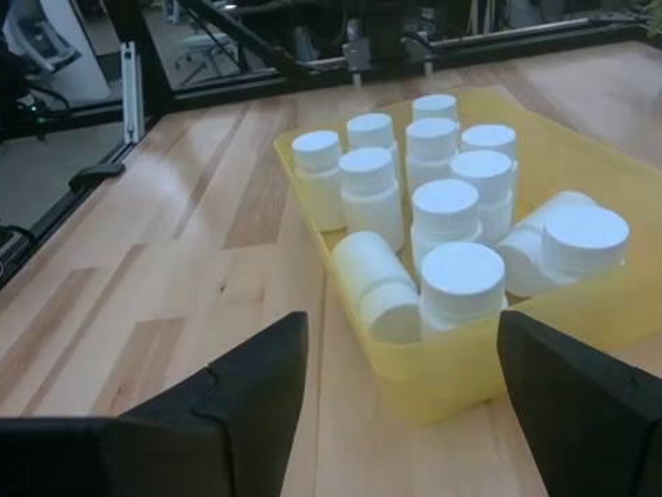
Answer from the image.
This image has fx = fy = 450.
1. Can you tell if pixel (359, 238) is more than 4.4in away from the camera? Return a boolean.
true
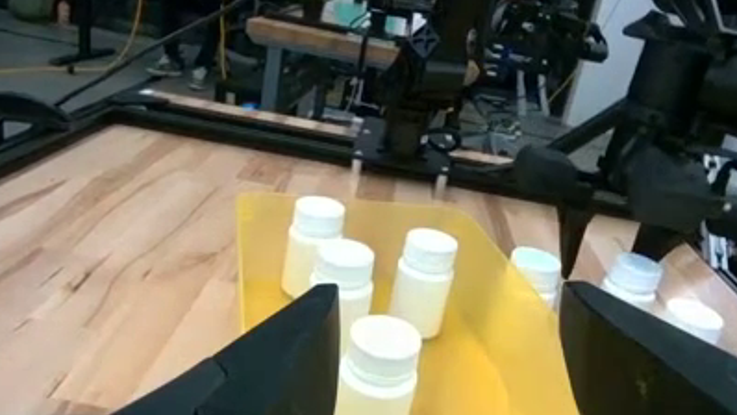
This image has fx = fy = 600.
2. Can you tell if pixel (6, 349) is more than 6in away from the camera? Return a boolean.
true
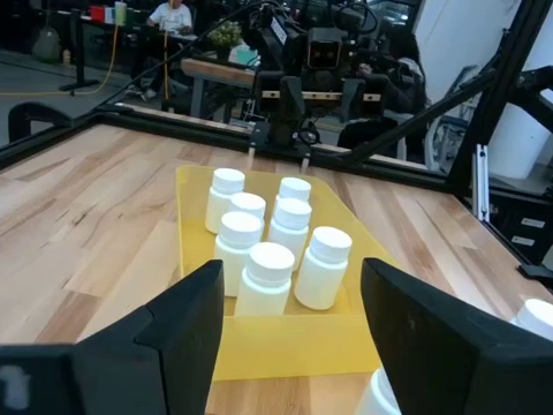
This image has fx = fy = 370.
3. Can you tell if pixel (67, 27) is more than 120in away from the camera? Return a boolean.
true
